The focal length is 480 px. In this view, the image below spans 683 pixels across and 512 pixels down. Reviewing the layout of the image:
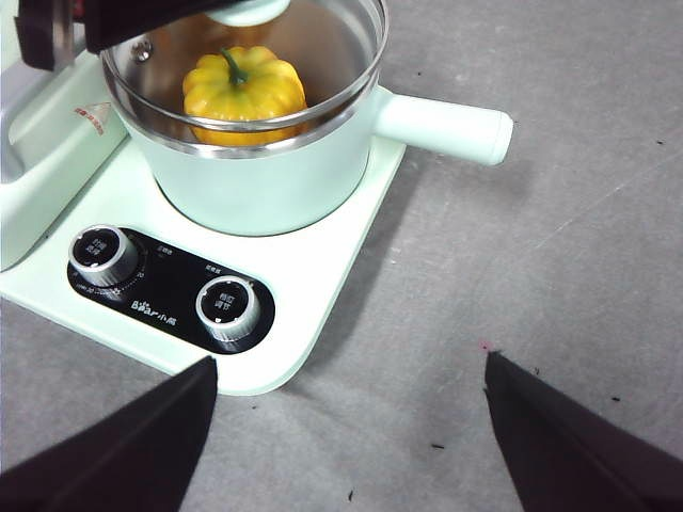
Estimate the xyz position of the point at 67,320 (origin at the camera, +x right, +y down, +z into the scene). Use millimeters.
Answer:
(-167, 39, 286)

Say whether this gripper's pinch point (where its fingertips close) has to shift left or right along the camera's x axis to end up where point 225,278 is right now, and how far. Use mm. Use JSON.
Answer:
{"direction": "left", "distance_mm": 73}

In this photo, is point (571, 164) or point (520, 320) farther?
point (571, 164)

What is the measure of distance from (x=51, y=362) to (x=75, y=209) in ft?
0.345

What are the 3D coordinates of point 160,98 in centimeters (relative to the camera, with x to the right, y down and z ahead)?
(-11.8, -9.7, 30.2)

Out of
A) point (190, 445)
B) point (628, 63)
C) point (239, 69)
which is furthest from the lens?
point (628, 63)

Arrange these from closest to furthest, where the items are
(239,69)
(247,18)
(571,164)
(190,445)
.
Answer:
(190,445), (247,18), (239,69), (571,164)

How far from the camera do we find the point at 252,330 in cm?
28.1

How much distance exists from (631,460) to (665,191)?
41.0 centimetres

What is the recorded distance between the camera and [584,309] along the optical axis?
35.5 cm

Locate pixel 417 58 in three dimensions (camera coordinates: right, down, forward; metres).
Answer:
(0.067, -0.195, 0.480)

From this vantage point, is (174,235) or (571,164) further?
(571,164)

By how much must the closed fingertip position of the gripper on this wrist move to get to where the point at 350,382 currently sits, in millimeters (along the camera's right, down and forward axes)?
(-1, 57, 204)

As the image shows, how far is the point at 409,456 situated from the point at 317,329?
102 millimetres

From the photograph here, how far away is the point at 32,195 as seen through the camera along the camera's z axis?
29.3 centimetres

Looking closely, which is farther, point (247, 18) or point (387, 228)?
point (387, 228)

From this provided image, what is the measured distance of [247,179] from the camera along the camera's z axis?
26.1cm

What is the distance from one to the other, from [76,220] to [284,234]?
0.446 ft

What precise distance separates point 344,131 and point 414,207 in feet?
0.477

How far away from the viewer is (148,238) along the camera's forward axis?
0.311 meters

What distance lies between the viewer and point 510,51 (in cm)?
48.7

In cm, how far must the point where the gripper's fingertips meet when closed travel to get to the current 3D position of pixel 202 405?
3.7

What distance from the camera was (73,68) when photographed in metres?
0.323

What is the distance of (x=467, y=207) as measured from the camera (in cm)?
39.6

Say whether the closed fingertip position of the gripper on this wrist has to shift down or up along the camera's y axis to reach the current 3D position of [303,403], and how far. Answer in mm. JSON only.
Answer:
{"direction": "down", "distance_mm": 69}

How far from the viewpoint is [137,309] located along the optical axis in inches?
11.33

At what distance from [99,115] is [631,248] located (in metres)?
0.402
